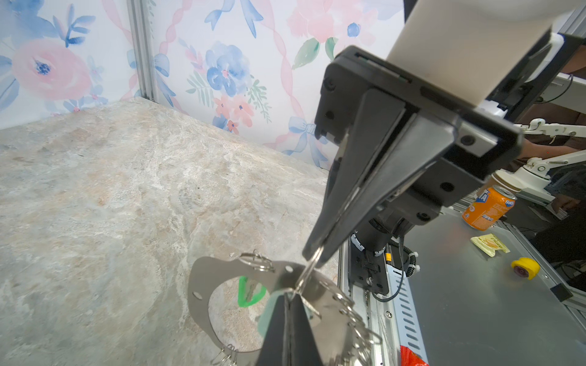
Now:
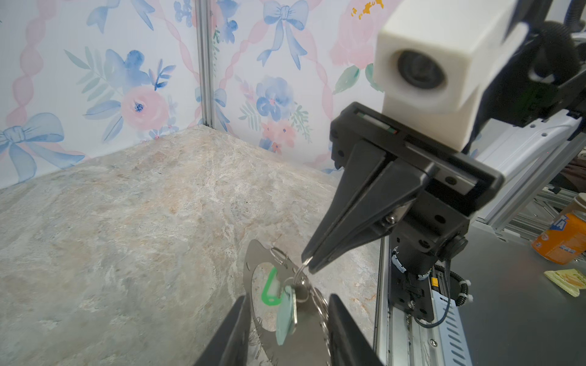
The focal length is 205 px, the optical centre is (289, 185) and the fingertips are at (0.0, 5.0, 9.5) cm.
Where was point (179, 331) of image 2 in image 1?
[112, 350]
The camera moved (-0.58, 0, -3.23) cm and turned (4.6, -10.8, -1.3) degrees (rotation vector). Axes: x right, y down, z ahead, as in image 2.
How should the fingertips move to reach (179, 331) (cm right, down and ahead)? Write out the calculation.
Match in image 1: (112, 350)
Lens distortion: small
Corrected for the turn = (112, 350) rotated by (-4.6, 10.8, 1.3) degrees = (159, 350)
Shift in x = 159 - 179 = -20 px
Pixels from centre = 159 - 289 = -130 px
Depth = (focal length × move right - pixels from centre × move ahead) / shift = (205 × (-0.58) - (-130) × (-3.23)) / (-20) = (-118.9 - 419.9) / (-20) = -538.8 / (-20) = 26.9 cm
Right of the camera ≈ -14.4 cm
Down from the camera ≈ 17.8 cm
Offset = (right, down, depth) - fingertips = (-14.4, 17.8, 26.9) - (0.0, 5.0, 9.5) = (-14.4, 12.8, 17.4) cm
Would closing now pinch that exact spot? no
